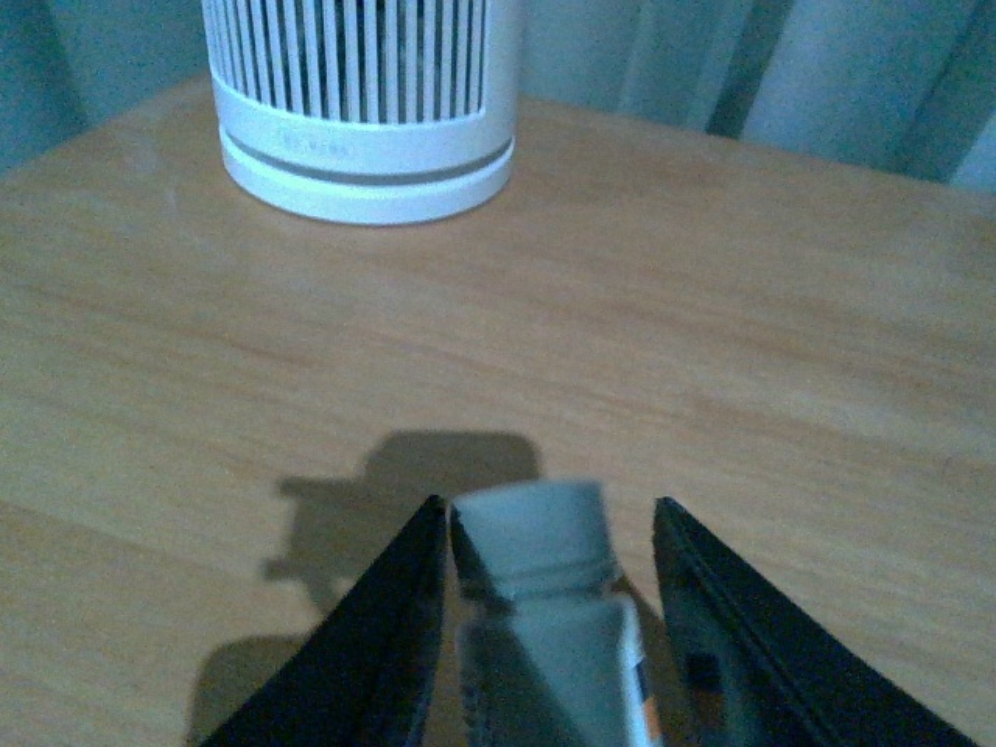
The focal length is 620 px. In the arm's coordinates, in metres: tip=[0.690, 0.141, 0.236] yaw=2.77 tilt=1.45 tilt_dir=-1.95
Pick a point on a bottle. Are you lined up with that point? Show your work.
Bottle: pixel (537, 609)
Where the gripper would land if it went straight down: (547, 519)
Gap right in the picture ≈ -0.002 m
Gap up in the picture ≈ -0.018 m
Picture right, in the arm's axes = (cos(yaw), sin(yaw)) = (cos(2.77), sin(2.77)) = (-0.932, 0.363)
Picture up, in the arm's axes = (-sin(yaw), cos(yaw)) = (-0.363, -0.932)
Move = gap right * picture right + gap up * picture up = -0.002 * (-0.932, 0.363) + (-0.018) * (-0.363, -0.932) = (0.008, 0.016) m
Goal = tip + move = (0.690, 0.141) + (0.008, 0.016) = (0.698, 0.157) m
Length of the move = sqrt(0.008^2 + 0.016^2) = 0.018 m
Lined up (within 0.02 m)? 0.018 < 0.02, so yes
